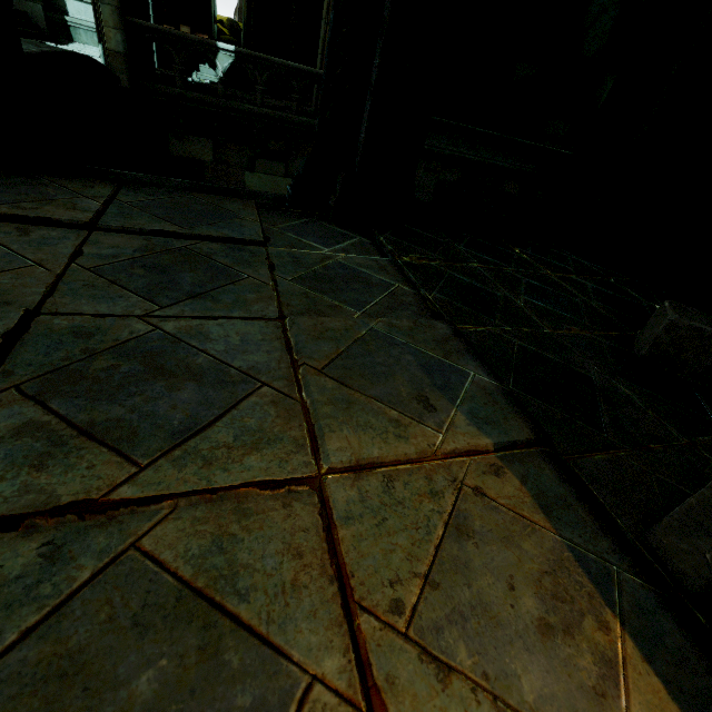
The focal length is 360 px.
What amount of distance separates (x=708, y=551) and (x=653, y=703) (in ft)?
1.48

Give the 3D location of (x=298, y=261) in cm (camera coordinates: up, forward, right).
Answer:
(63, 237, -38)

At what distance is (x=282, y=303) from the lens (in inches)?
75.3

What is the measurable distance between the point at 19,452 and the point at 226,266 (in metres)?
1.38

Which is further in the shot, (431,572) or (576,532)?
(576,532)

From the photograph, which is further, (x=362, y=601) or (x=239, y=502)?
(x=239, y=502)

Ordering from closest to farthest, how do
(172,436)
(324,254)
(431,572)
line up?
1. (431,572)
2. (172,436)
3. (324,254)

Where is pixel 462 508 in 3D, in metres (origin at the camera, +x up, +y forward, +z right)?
(-0.49, 1.15, 0.34)

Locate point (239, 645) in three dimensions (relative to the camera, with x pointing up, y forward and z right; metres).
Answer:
(-0.64, 0.79, -0.26)

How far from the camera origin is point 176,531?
0.94m

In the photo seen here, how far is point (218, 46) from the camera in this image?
30.2ft

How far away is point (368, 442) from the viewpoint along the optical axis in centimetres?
123

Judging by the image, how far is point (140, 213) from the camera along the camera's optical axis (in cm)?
236

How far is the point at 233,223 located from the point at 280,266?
64 centimetres

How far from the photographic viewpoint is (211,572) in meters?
0.89

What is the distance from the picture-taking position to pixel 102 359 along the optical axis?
1.32 meters

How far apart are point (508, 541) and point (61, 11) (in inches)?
752

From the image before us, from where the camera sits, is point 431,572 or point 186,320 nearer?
point 431,572

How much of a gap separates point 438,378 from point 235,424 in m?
0.89

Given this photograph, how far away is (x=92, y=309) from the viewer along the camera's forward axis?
5.04 ft

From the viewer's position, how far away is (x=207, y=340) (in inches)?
60.5

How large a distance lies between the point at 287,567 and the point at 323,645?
7.5 inches

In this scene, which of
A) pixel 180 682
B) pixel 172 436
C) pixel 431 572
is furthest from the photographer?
pixel 172 436
